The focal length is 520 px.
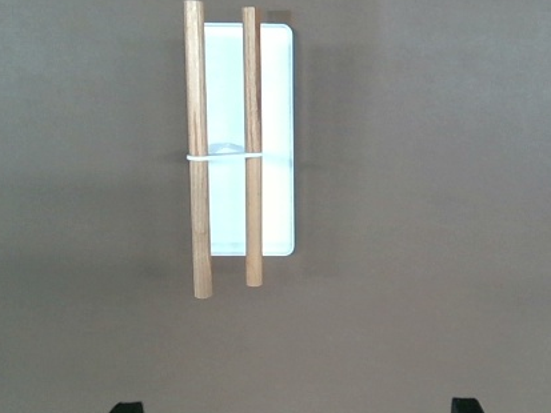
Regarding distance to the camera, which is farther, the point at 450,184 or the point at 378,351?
the point at 378,351

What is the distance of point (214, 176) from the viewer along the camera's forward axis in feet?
1.76

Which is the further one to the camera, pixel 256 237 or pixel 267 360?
pixel 267 360

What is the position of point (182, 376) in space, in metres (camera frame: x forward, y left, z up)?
(0.603, 0.105, -0.195)

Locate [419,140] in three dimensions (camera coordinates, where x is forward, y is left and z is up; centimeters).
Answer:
(53.5, -15.3, 7.0)

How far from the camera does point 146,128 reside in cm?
55.3

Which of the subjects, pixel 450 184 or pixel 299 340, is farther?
pixel 299 340

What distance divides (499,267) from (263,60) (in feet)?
1.11

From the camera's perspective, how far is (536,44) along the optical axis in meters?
0.51

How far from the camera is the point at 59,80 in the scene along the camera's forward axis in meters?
0.55

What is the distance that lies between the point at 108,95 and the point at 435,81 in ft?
1.10

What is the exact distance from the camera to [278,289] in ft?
1.89

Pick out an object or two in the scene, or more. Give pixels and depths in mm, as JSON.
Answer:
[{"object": "rack", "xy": [278, 129], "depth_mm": 533}]

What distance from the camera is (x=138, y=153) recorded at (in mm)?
558

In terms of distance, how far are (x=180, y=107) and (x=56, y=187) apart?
158mm

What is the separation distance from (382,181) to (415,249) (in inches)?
3.35

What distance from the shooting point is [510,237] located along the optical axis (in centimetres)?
54.6

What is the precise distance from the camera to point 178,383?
60.4 cm
